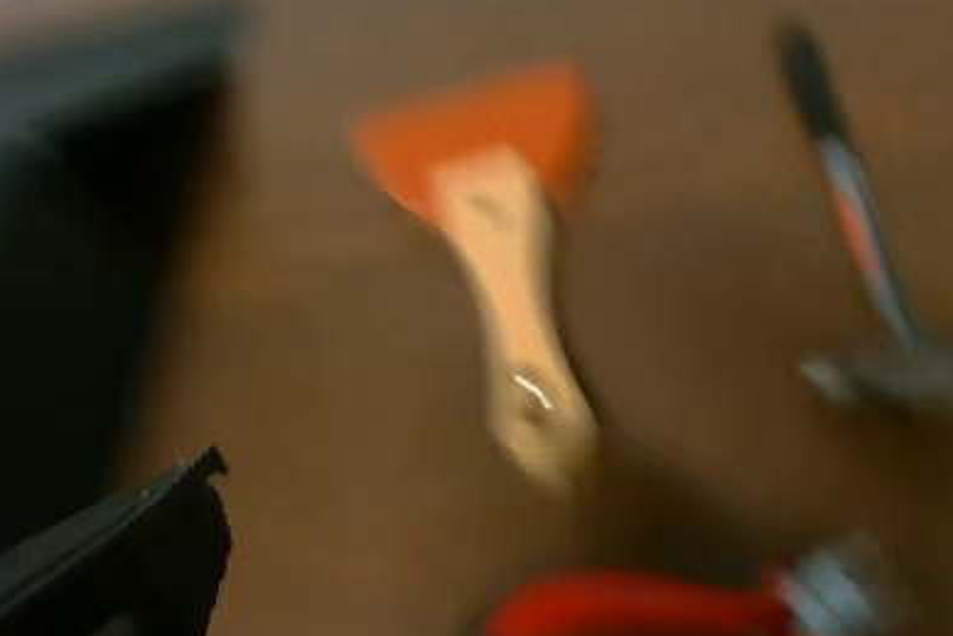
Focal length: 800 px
Poking the wooden handle located at (492, 212) so it drifts toward the hammer located at (929, 374): left or right side, as the camera sees it? Answer: Left.
Which direction, left or right as seen in the image, should the hammer located at (929, 374) be nudged to get it closer to the wooden handle located at (492, 212)? Answer: Left.
